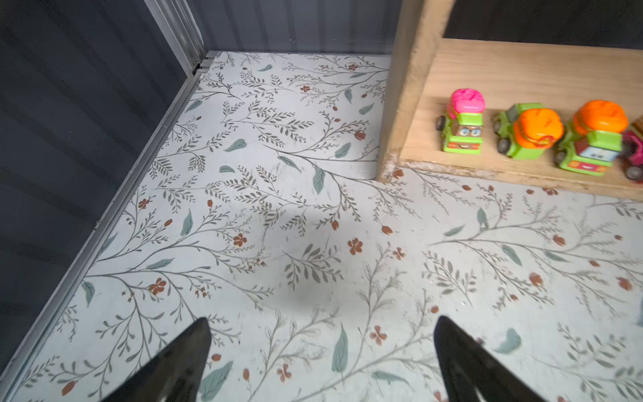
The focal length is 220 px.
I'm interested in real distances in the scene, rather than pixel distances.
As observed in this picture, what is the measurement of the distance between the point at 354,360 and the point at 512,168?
0.21 m

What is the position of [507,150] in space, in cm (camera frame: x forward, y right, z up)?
(20.2, 16.6, 4.2)

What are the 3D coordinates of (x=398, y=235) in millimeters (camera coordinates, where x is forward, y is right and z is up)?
(245, 83, -35)

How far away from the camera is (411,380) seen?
187 millimetres

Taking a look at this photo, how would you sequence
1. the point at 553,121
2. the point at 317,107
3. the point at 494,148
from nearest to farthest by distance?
1. the point at 553,121
2. the point at 494,148
3. the point at 317,107

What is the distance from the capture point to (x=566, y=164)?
7.37 inches

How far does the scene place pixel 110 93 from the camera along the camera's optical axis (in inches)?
13.06

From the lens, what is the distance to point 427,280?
22.3cm

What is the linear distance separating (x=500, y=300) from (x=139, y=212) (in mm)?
402

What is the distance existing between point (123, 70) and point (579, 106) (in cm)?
58.8

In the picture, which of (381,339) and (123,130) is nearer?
(381,339)

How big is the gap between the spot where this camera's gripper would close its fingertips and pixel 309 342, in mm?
130

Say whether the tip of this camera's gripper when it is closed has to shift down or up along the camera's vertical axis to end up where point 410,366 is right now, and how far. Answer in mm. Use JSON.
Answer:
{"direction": "down", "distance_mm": 80}

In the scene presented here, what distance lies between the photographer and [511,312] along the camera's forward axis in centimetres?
20.6

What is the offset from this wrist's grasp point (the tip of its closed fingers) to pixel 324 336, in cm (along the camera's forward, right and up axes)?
(11.1, 0.3, -6.4)

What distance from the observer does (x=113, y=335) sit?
21.5cm

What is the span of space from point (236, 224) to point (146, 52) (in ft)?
1.15

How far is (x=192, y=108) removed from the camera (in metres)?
0.36

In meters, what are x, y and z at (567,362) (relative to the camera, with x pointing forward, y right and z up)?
(0.187, 0.204, -0.125)

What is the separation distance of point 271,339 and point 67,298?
223mm

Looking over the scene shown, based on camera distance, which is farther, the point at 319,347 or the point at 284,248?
the point at 284,248

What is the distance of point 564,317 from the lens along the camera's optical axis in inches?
7.94

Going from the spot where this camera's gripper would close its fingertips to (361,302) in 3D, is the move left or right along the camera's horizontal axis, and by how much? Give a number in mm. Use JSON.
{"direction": "right", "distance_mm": 39}

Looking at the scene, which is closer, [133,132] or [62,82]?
[62,82]

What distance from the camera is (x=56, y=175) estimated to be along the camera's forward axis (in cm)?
27.7

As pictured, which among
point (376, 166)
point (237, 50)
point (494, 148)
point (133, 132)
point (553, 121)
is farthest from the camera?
point (237, 50)

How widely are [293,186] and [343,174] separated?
0.209ft
